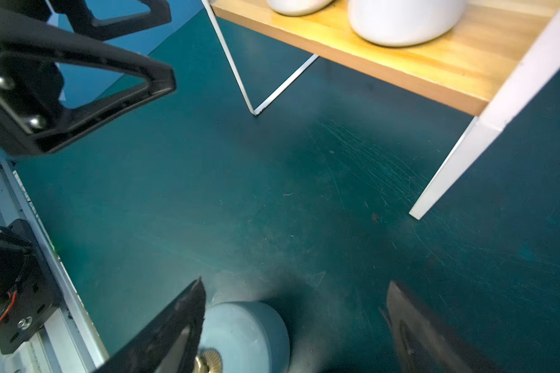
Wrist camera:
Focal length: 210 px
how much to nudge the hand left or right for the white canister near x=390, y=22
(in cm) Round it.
Right: 6 cm

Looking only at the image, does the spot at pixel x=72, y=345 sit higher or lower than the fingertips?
Lower

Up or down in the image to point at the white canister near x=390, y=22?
Up

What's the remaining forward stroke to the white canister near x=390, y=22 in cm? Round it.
9 cm

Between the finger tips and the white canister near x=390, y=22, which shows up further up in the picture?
The white canister near x=390, y=22

